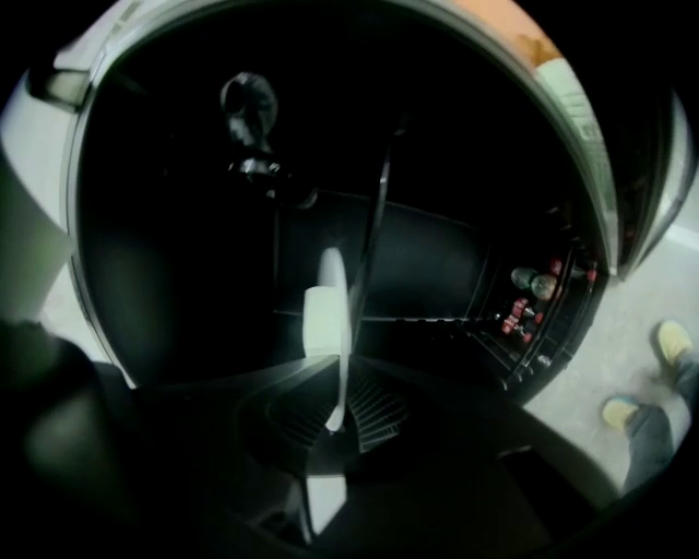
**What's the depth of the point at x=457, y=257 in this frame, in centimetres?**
30.4 centimetres.

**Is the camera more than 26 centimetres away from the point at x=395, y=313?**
Yep.

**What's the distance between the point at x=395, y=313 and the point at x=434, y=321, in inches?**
3.9 inches.

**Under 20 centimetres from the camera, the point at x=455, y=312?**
Nope.

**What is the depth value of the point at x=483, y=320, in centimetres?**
36.2 centimetres.

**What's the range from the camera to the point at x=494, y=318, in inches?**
13.9 inches.

